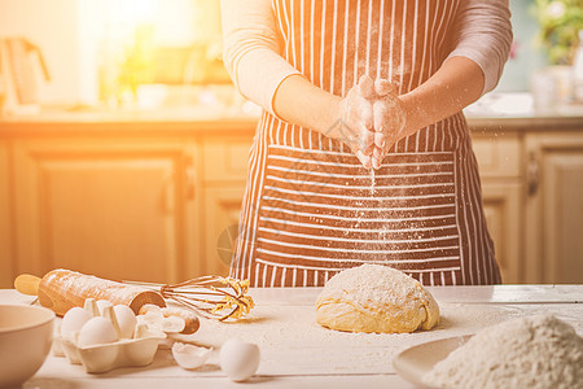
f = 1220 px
Operator: How much length does the ball of dough have? Tell me briefly.
Robot: Around 0.17 m long.
Operator: For a two-finger grasp, how wide is the white egg at [239, 359]? Tell me briefly.
Robot: 0.05 m wide.
Operator: Width across the wire whisk, please. Tell me briefly.
Robot: It's about 0.06 m across.
Operator: Quick one: depth of the wire whisk? Tell me briefly.
Robot: 1.93 m from the camera.
